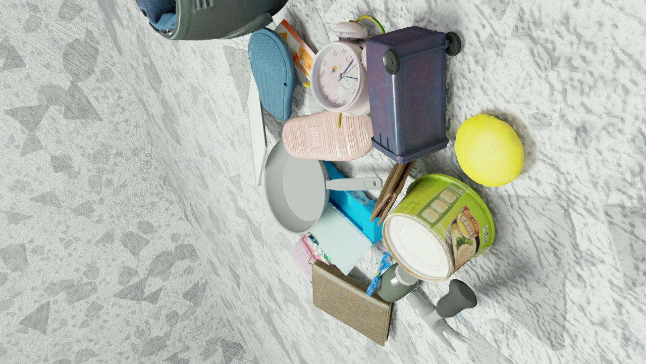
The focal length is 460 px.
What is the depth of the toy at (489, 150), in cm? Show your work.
Edge pixels: (489, 114), (489, 186)
True size across the view ~ 8.9 cm
Size in the image = 186 - 114 = 72 px
Distance = focal length * true size / size in the image = 460 * 8.9 / 72 = 56.9 cm
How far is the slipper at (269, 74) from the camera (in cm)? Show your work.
Edge pixels: (261, 29), (287, 120)
True size across the view ~ 18.2 cm
Size in the image = sqrt((287 - 261)**2 + (120 - 29)**2) = 95 px
Distance = focal length * true size / size in the image = 460 * 18.2 / 95 = 88.1 cm
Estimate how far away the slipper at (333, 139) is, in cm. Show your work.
Edge pixels: (282, 135), (373, 135)
True size across the view ~ 16.2 cm
Size in the image = 373 - 282 = 91 px
Distance = focal length * true size / size in the image = 460 * 16.2 / 91 = 81.9 cm
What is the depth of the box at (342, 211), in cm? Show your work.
Edge pixels: (324, 162), (347, 274)
True size across the view ~ 23.9 cm
Size in the image = sqrt((347 - 324)**2 + (274 - 162)**2) = 114 px
Distance = focal length * true size / size in the image = 460 * 23.9 / 114 = 96.4 cm
